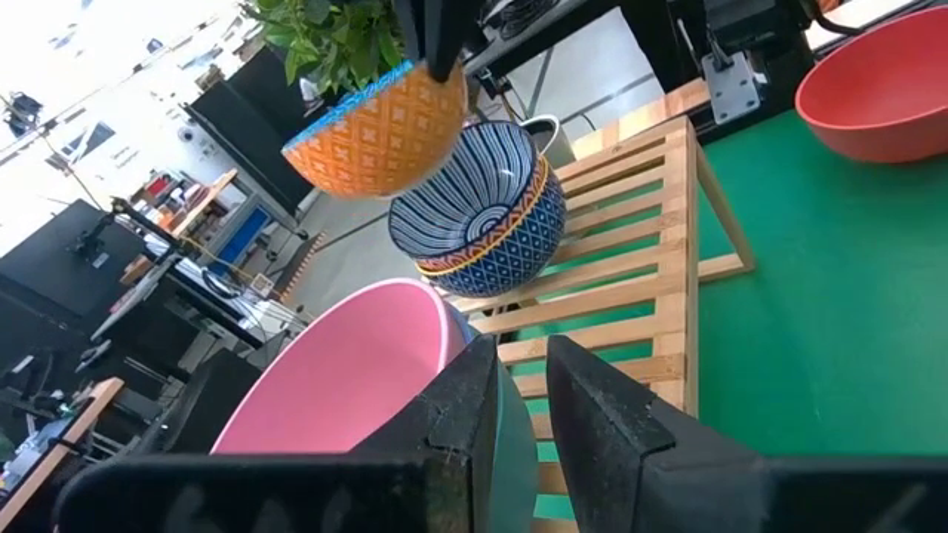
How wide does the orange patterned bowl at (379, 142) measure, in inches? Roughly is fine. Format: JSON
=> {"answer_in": 2}
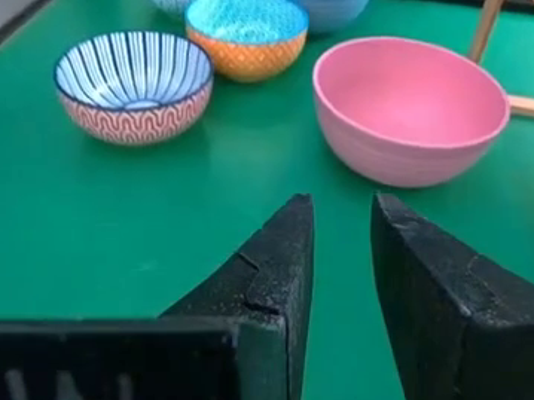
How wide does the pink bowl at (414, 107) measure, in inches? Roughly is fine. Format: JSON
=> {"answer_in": 6}
